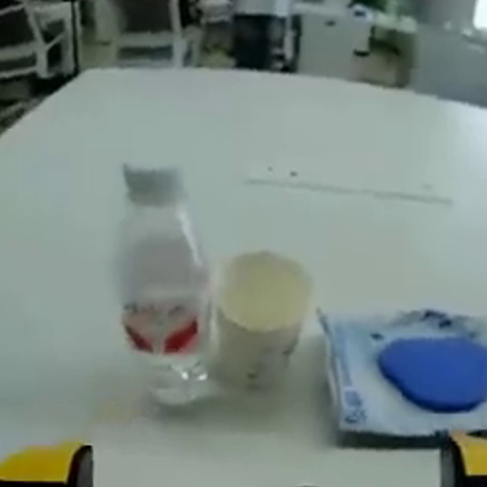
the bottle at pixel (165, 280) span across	1.8 inches
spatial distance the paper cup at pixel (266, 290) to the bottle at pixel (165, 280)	3.2 inches
